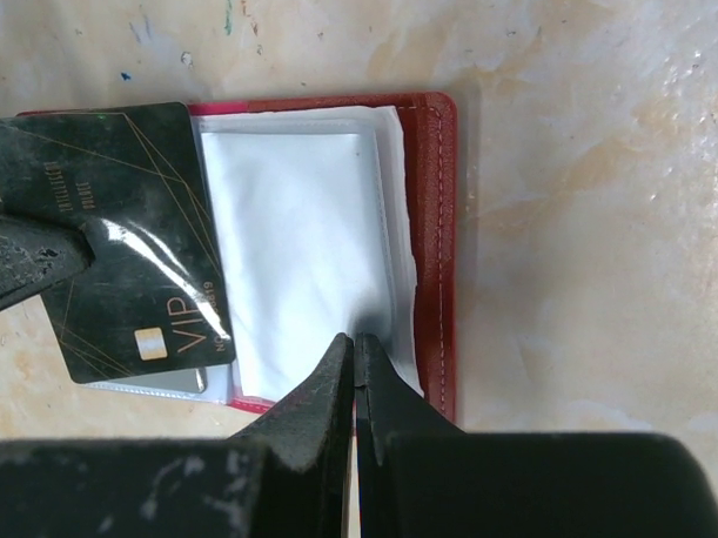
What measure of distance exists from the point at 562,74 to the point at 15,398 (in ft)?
0.898

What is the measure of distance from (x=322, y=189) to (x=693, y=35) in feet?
0.298

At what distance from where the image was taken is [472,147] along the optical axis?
0.127 metres

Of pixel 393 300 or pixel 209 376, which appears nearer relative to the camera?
pixel 393 300

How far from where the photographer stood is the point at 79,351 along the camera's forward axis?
0.177 metres

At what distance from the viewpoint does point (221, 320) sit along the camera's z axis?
16.7 cm

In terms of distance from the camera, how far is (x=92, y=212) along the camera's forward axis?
155 mm

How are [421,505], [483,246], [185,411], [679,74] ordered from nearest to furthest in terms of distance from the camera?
[421,505] < [679,74] < [483,246] < [185,411]

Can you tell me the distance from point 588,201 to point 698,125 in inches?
1.07

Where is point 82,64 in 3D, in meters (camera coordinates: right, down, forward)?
(-0.092, -0.068, 0.170)

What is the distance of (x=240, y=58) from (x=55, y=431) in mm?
201

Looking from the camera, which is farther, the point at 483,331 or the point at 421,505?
the point at 483,331

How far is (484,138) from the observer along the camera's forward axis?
126 millimetres

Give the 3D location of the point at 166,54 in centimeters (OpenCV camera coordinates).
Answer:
(-5.9, -6.5, 15.6)

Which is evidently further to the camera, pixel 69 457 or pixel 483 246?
pixel 483 246

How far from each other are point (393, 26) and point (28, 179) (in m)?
0.114

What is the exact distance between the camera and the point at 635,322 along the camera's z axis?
0.124 m

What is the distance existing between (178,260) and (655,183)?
0.440 feet

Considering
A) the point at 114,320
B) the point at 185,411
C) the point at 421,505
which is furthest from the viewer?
the point at 185,411

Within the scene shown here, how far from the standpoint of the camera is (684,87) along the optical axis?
106mm

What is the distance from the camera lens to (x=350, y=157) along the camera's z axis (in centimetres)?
13.0

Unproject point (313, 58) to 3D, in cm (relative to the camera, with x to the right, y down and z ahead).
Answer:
(-1.2, -5.7, 13.7)

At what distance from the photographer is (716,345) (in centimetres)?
11.8
